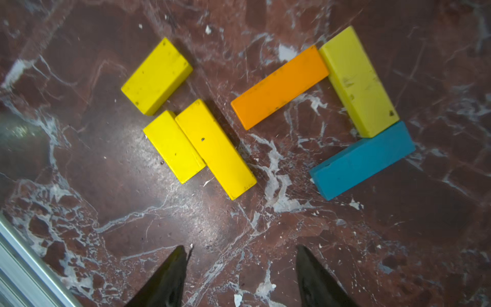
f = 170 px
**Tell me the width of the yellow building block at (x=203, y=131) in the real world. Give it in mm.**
Somewhere near 30 mm.

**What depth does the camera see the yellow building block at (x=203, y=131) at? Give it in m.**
Close to 0.160 m.

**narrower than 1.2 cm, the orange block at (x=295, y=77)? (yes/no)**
no

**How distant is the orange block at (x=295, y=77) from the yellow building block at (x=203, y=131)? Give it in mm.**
Around 94 mm, point to point.

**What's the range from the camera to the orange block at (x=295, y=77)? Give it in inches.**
Estimated at 6.0 in.

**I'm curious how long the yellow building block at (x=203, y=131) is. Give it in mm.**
89 mm, roughly.

